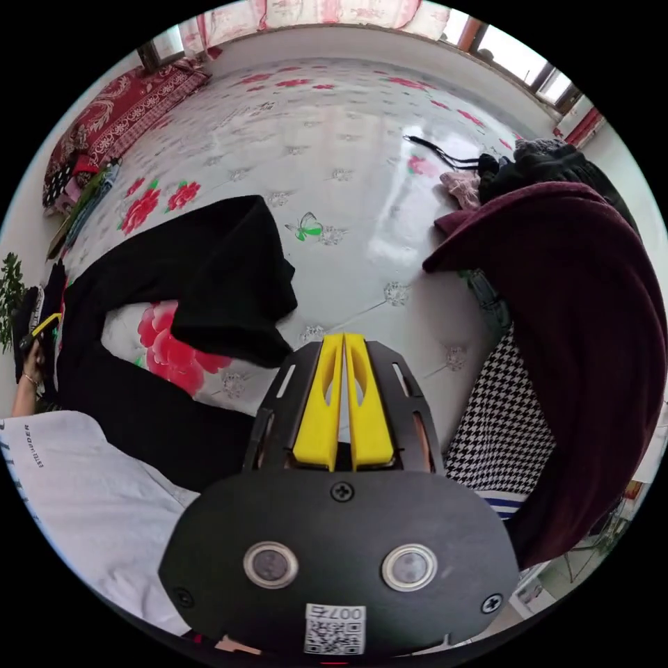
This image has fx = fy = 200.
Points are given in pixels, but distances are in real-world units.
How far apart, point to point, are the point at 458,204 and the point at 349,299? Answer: 30.4 centimetres.
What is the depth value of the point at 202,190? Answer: 27.4 centimetres.
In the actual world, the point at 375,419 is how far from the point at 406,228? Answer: 30.1 centimetres.
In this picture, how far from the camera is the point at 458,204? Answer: 27.8 centimetres.
